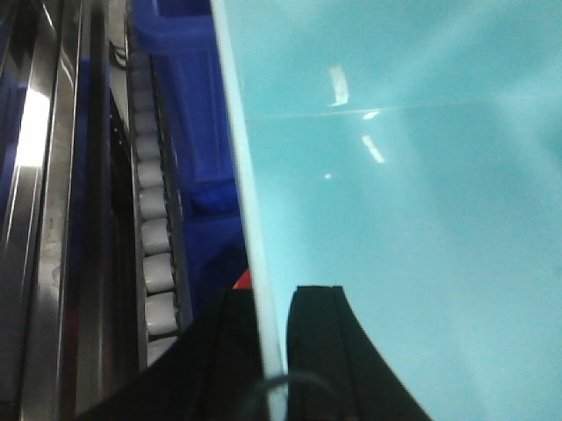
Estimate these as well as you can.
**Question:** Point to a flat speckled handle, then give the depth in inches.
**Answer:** Flat speckled handle not found

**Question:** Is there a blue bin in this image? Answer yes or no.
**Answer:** Yes

